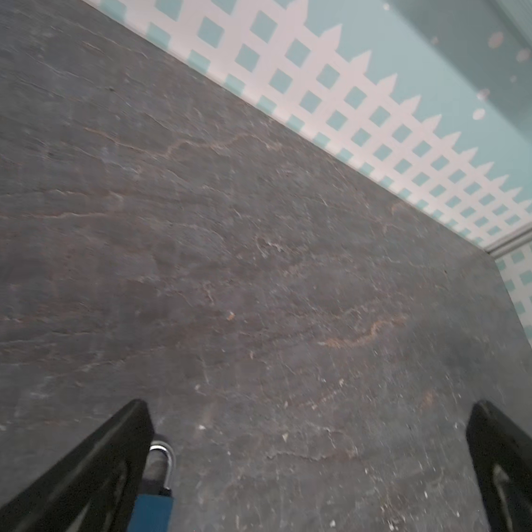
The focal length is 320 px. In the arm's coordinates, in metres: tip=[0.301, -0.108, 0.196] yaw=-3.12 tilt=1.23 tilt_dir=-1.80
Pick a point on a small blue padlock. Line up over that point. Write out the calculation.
Small blue padlock: at (151, 511)
Going straight down, the gripper lands at: (138, 476)
Gap right in the picture ≈ 0.011 m
Gap up in the picture ≈ -0.017 m
Picture right, in the arm's axes = (cos(yaw), sin(yaw)) = (cos(-3.12), sin(-3.12)) = (-1.000, -0.022)
Picture up, in the arm's axes = (-sin(yaw), cos(yaw)) = (0.022, -1.000)
Move = gap right × picture right + gap up × picture up = 0.011 × (-1.000, -0.022) + (-0.017) × (0.022, -1.000) = (-0.011, 0.017) m
Goal = tip + move = (0.301, -0.108) + (-0.011, 0.017) = (0.290, -0.091) m
Length of the move = √((-0.011)² + 0.017²) = 0.02025 m
Lined up already (within 0.02 m)? 0.02025 ≥ 0.02, so no
